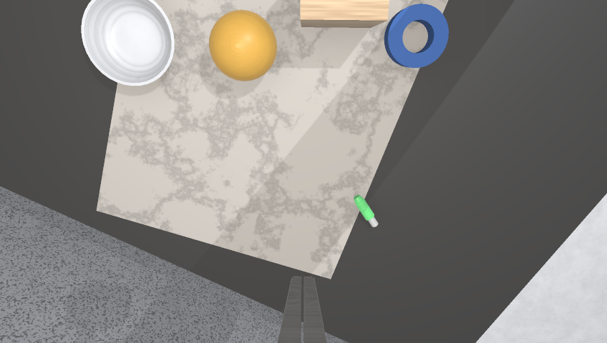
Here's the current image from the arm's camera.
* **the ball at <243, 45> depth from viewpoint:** 31.9cm
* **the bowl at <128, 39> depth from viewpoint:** 37.7cm
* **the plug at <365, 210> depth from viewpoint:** 42.8cm
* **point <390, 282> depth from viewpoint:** 47.5cm
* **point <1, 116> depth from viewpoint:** 40.8cm
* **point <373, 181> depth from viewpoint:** 43.0cm
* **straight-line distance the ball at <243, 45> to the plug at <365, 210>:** 23.4cm
